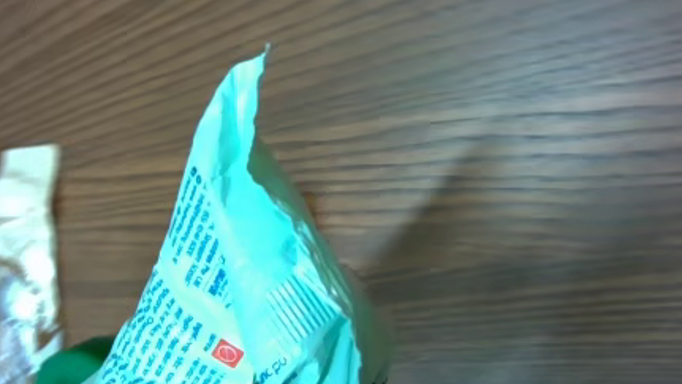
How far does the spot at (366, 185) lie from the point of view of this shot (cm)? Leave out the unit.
25
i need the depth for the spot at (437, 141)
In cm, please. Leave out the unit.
24
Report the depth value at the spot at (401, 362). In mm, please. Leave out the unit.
247
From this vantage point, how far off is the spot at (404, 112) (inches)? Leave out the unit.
10
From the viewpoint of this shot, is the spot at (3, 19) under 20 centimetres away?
no
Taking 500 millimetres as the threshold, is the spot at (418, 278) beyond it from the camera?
no
